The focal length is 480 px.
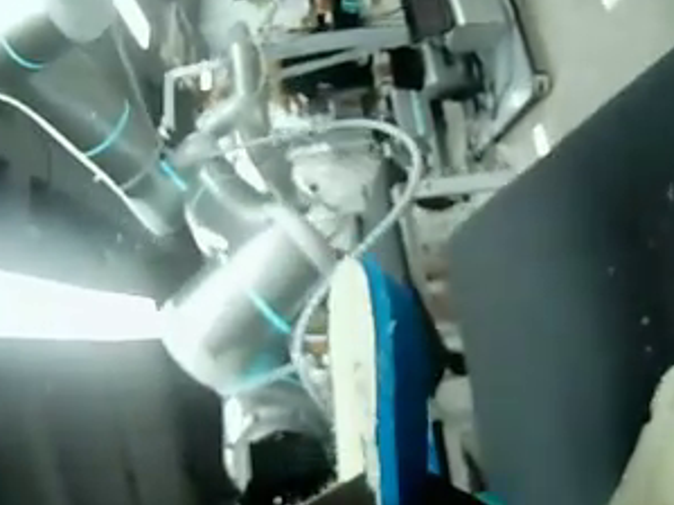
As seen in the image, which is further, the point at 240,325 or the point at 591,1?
the point at 591,1

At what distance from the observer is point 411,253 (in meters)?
1.299

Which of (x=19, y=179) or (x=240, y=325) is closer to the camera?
(x=240, y=325)

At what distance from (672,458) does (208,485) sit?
5536mm

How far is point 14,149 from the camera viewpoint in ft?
8.833

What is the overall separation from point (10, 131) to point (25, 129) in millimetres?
171

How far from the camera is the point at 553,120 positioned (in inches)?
64.24

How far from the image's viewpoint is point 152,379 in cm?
437.8

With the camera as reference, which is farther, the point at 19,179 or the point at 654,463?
the point at 19,179

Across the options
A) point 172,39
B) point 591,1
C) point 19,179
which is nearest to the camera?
point 591,1

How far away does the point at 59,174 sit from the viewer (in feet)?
10.493

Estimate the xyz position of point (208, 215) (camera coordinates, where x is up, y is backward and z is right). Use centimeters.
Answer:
(4.2, -50.9, -14.0)

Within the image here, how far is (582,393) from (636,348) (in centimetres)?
9.6

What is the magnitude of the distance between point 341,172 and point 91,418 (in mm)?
3183

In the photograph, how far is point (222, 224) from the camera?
0.485 m

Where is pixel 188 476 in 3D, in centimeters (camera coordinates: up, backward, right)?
(-234.7, -456.3, -166.8)

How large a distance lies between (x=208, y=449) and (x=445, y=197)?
4.551 metres

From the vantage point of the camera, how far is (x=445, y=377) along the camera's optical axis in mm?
1315

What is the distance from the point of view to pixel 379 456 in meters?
0.092

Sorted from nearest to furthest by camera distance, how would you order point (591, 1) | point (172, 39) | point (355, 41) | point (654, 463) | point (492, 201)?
point (654, 463)
point (492, 201)
point (591, 1)
point (355, 41)
point (172, 39)

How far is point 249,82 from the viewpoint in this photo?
170.3cm

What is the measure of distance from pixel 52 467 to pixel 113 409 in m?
0.951

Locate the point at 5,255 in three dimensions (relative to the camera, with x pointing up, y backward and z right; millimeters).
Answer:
(48, -2543, -2152)
